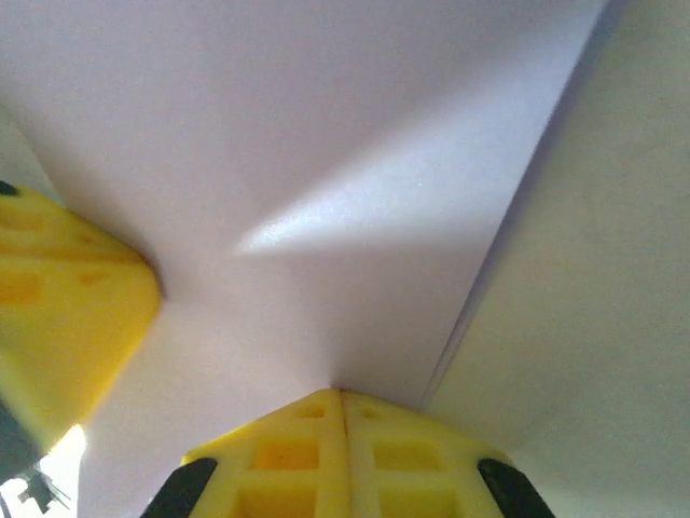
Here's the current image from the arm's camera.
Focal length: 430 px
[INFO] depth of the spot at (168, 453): 15.1 centimetres.
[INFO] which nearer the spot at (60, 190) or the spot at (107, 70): The spot at (107, 70).
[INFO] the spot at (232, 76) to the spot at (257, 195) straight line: 1.9 centimetres.
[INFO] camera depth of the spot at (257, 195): 7.3 centimetres.
